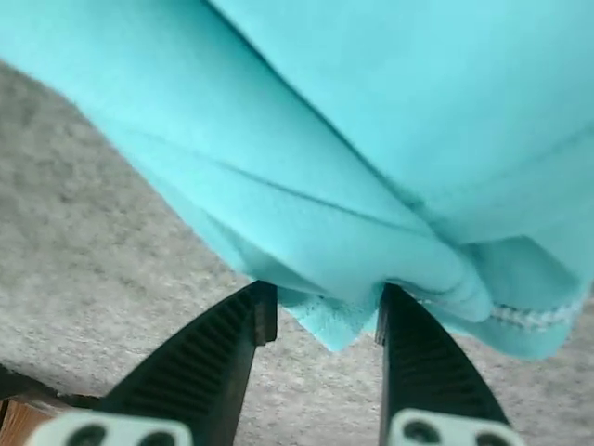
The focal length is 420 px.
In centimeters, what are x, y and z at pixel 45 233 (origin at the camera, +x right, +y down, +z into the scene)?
(-7.7, 0.4, 13.1)

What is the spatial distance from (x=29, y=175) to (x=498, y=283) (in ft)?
0.424

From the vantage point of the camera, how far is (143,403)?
0.081 m

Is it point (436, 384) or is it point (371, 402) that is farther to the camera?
point (371, 402)

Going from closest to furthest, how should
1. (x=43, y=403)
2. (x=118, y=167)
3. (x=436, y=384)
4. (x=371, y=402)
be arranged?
(x=436, y=384)
(x=118, y=167)
(x=371, y=402)
(x=43, y=403)

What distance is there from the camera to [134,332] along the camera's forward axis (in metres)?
0.170

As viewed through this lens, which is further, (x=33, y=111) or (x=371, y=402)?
(x=371, y=402)

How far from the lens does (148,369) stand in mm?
90

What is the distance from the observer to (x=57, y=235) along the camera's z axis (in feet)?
0.430

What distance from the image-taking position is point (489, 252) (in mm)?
110

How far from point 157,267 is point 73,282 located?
3.7cm

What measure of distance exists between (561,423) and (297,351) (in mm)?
115

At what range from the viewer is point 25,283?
155mm

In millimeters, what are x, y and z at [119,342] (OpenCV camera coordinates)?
(-74, 52, 178)

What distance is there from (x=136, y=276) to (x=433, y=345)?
96 millimetres

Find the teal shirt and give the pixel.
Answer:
(371, 139)

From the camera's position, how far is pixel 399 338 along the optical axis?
0.098 m

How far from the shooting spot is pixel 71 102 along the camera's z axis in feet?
0.312
